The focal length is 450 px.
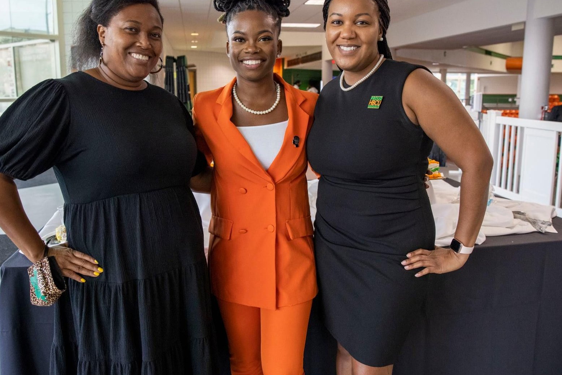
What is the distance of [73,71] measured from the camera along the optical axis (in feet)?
5.31

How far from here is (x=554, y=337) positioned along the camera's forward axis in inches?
84.7

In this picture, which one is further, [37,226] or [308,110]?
[37,226]

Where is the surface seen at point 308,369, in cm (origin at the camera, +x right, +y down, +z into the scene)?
(12, 79, 197)

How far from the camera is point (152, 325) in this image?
4.38ft

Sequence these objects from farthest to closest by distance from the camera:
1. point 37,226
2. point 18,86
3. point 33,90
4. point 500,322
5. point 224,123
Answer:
1. point 18,86
2. point 37,226
3. point 500,322
4. point 224,123
5. point 33,90

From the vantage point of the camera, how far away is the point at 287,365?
61.7 inches

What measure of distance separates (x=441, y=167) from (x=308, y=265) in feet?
11.1

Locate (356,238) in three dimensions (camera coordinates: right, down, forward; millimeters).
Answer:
(252, 170, 1515)

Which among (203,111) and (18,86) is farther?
(18,86)

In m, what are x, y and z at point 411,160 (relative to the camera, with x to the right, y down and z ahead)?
(0.42, -0.09, 1.45)

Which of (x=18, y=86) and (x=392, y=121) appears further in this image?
(x=18, y=86)

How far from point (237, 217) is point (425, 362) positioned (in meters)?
1.17

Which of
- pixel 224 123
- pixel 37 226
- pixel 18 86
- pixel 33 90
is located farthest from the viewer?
pixel 18 86

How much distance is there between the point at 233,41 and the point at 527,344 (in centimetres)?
188

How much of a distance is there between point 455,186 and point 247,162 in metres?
2.39

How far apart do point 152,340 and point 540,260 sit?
5.65 feet

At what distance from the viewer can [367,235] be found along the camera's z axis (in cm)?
149

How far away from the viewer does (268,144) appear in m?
1.54

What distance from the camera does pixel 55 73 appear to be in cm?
1011

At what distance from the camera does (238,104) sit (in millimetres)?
1593

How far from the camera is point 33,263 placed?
134 centimetres

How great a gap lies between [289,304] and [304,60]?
1958 cm
